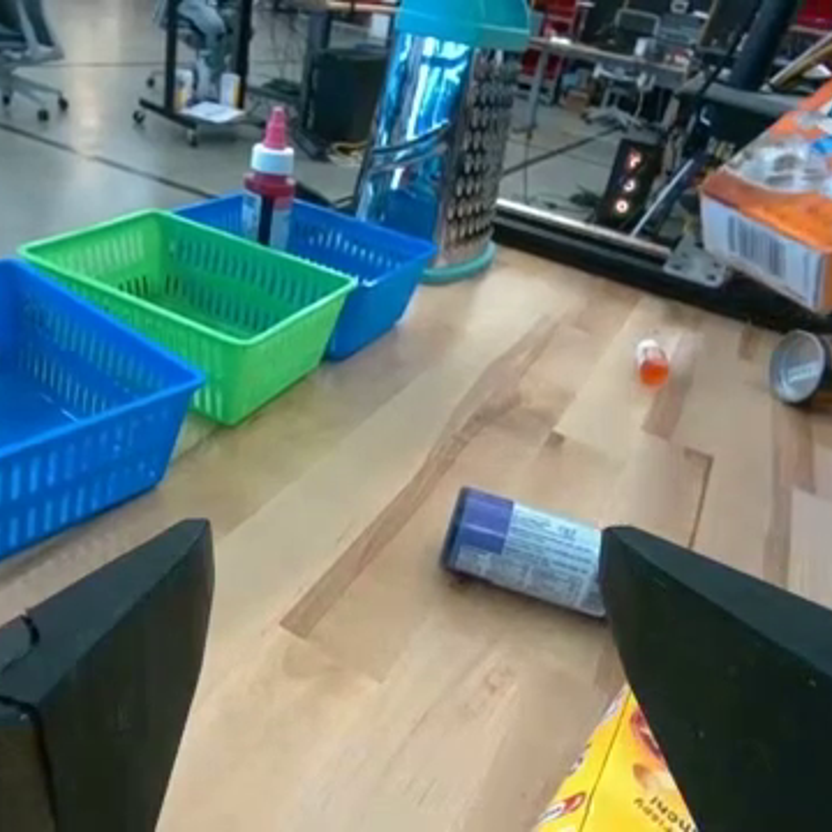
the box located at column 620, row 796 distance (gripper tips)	16 centimeters
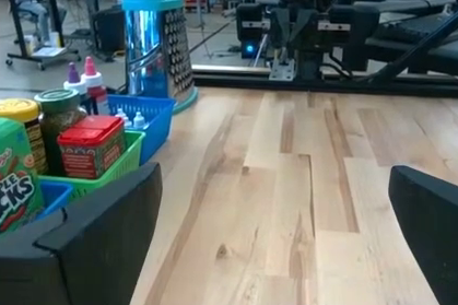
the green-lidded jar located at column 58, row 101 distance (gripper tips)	29 centimeters
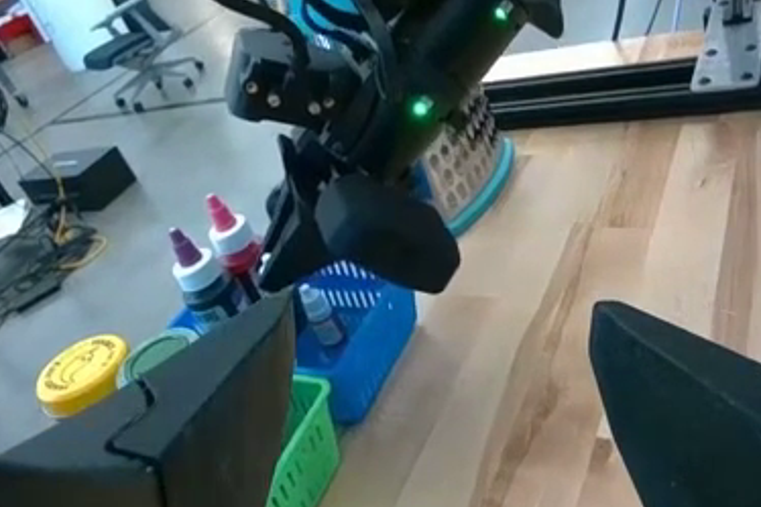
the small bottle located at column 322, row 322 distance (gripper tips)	35 centimeters
